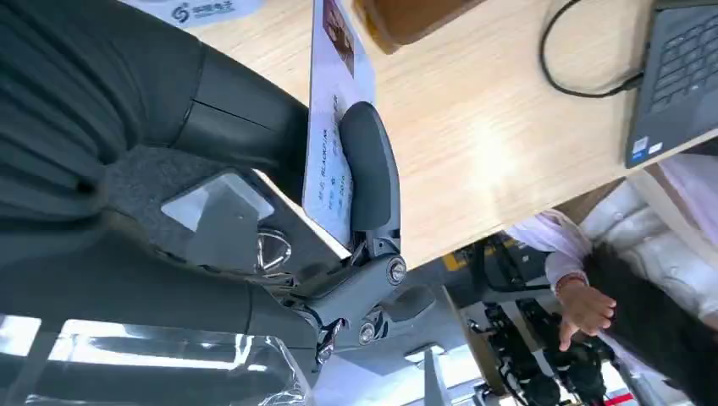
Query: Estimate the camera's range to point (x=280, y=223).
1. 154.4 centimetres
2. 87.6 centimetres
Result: 1.
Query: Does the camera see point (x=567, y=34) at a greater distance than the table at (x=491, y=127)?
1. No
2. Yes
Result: 1.
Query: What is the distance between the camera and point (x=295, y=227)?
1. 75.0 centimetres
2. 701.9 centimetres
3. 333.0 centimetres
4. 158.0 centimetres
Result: 4.
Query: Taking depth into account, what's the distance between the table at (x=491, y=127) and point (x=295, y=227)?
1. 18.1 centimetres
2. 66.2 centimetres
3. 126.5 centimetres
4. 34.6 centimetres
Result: 3.
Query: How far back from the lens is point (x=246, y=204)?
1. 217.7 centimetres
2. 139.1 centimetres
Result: 2.
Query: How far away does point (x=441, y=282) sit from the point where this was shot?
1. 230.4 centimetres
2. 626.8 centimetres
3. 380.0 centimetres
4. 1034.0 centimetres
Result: 1.
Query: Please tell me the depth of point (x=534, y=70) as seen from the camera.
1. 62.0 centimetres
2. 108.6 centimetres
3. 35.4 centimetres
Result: 3.
